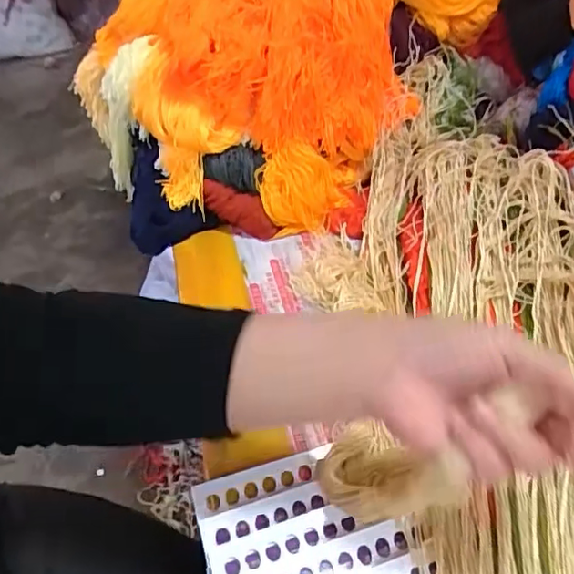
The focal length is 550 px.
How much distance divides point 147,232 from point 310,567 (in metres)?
0.397

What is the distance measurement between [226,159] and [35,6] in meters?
2.339

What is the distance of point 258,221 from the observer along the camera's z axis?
1.976 feet

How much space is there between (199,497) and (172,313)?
5.48 inches

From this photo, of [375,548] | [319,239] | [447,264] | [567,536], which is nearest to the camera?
[567,536]

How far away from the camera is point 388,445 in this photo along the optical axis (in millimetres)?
413

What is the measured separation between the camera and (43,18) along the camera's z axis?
2.402 meters

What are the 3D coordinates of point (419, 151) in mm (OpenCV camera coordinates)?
(147, -151, 599)

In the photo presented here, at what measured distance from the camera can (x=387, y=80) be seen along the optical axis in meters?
0.608

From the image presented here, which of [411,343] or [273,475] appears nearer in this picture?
[411,343]

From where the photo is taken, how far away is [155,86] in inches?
23.31

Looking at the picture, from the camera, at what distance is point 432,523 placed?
368 millimetres

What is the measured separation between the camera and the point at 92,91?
696mm

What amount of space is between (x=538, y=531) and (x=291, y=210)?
0.378 meters

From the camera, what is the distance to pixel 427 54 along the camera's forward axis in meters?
0.644

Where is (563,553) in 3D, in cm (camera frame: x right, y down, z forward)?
(16.7, 16.1, 32.7)

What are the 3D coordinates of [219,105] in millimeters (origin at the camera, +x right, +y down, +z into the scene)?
(-72, -195, 594)

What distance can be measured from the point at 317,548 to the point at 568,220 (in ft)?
1.080

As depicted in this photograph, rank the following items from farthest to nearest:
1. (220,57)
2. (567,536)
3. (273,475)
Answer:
1. (220,57)
2. (273,475)
3. (567,536)

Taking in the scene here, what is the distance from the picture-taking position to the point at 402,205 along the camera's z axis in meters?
0.573

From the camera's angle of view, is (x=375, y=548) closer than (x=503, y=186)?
Yes

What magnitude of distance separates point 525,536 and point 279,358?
19.2cm

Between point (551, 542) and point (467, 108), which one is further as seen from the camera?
point (467, 108)
